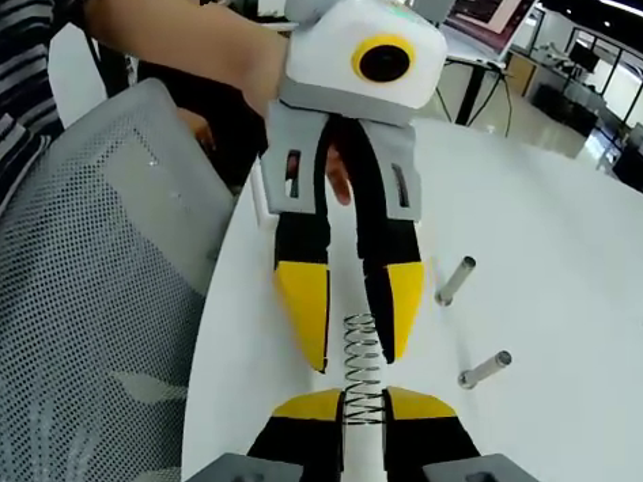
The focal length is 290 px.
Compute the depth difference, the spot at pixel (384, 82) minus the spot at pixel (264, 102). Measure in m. -0.056
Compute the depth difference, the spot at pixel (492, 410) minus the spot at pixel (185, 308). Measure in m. -0.071
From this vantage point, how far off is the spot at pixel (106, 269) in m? 0.172
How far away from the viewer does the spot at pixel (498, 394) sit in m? 0.178
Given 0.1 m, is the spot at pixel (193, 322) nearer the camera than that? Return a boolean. false
